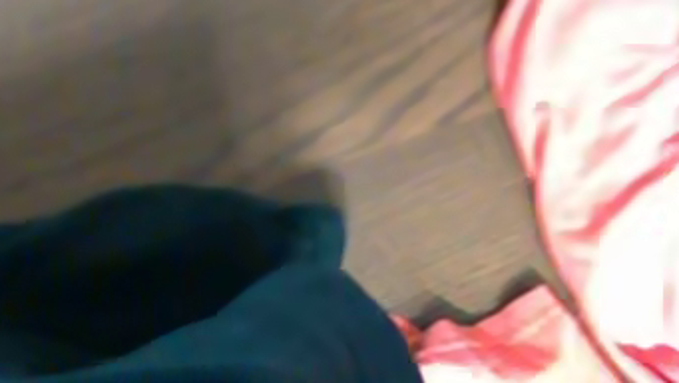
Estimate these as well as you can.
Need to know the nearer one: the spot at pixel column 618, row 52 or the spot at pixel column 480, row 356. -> the spot at pixel column 480, row 356
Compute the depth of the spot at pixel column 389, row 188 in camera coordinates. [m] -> 0.396 m
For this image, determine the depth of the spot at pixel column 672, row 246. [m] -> 0.400 m
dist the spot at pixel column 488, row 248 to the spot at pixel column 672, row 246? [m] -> 0.106 m
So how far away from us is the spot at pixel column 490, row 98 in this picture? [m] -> 0.414 m
